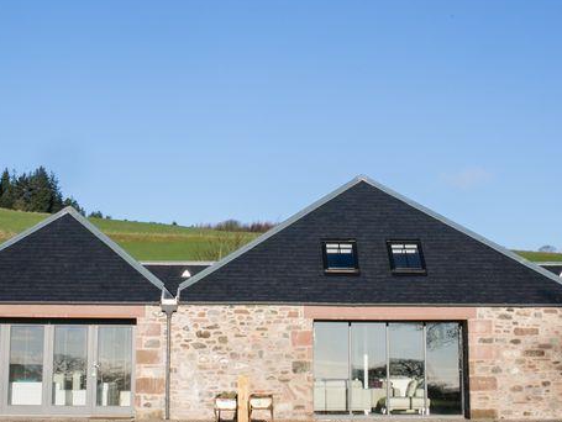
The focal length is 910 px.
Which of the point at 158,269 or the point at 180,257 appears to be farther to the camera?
the point at 180,257

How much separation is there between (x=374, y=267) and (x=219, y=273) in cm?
375

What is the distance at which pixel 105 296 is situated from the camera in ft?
69.2

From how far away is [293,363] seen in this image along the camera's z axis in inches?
822

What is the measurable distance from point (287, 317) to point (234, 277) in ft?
5.18

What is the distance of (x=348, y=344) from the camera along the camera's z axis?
70.3ft

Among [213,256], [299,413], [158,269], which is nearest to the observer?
[299,413]

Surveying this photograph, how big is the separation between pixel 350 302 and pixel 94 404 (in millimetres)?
6335

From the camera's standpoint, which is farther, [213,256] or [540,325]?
[213,256]

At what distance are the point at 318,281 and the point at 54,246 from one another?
6449 mm

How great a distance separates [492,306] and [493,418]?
8.24 ft

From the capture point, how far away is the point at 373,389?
2138 cm

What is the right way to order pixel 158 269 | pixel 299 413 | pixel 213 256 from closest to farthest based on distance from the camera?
pixel 299 413 → pixel 158 269 → pixel 213 256

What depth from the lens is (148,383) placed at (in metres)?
20.7

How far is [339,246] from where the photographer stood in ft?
74.4

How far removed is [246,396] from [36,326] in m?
6.35

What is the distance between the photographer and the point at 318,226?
2295 cm

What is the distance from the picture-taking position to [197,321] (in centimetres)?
2089

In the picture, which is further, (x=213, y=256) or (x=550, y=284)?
(x=213, y=256)

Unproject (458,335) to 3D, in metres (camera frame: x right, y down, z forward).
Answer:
(4.15, 2.90, 21.78)

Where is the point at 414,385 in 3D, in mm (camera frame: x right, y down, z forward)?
(3075, 4036, 21501)

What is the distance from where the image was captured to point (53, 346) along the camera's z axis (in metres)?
21.2

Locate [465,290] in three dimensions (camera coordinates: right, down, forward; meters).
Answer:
(4.29, 1.86, 21.72)
